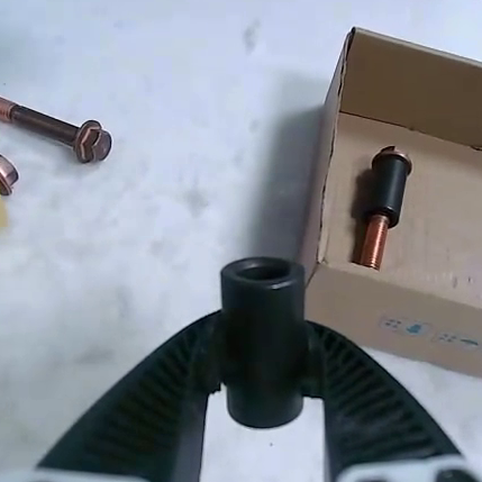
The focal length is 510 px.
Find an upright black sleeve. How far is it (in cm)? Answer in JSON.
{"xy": [260, 305], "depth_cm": 11.4}
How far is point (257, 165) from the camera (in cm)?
25.2
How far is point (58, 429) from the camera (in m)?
0.171
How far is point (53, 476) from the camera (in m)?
0.076
